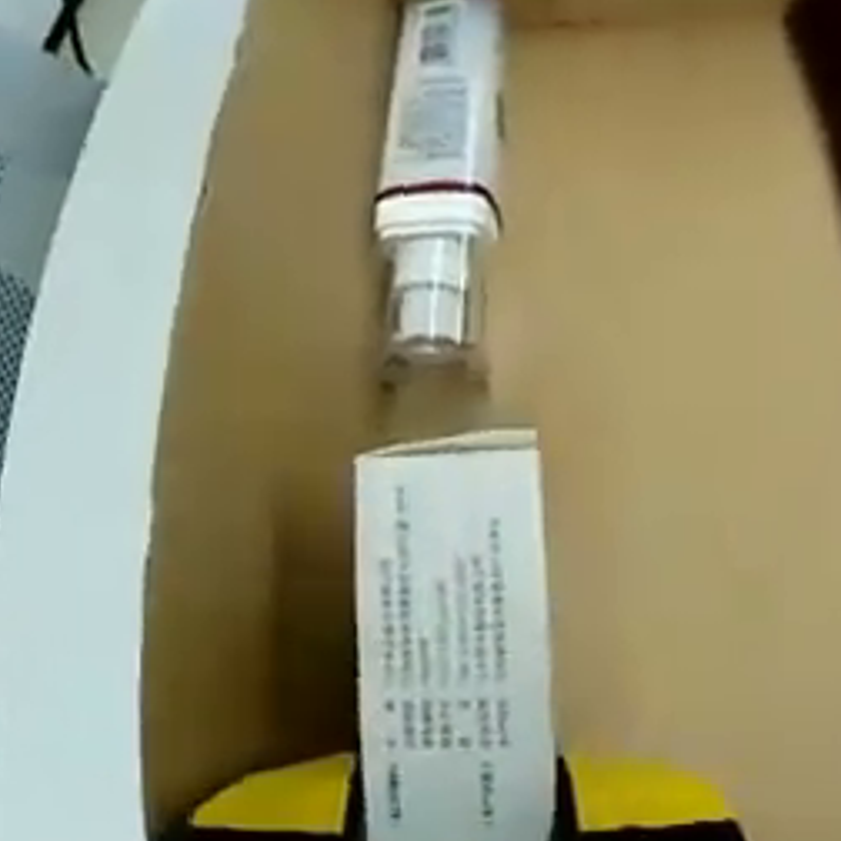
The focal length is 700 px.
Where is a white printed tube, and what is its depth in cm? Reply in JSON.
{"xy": [438, 215], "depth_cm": 15.2}
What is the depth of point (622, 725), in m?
0.142
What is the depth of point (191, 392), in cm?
9.8
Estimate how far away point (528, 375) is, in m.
0.166
